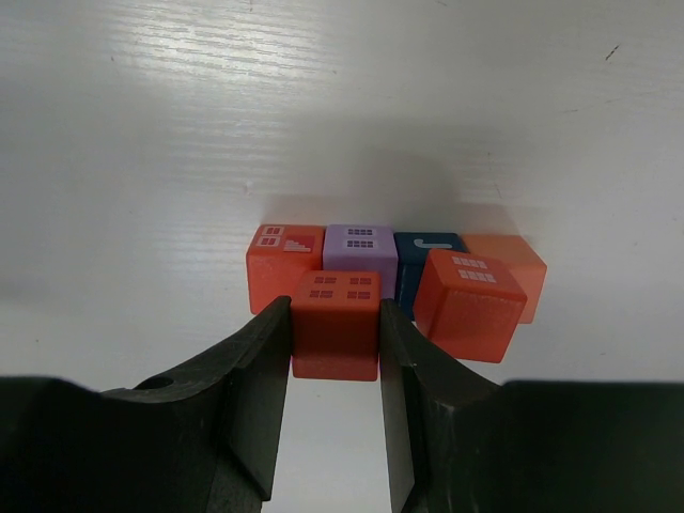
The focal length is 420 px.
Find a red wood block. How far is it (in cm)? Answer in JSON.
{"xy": [468, 305], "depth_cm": 14.0}
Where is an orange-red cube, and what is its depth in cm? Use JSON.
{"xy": [283, 251], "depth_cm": 16.6}
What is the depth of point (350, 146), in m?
0.175
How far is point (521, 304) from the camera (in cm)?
13.9
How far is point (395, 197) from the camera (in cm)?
18.5
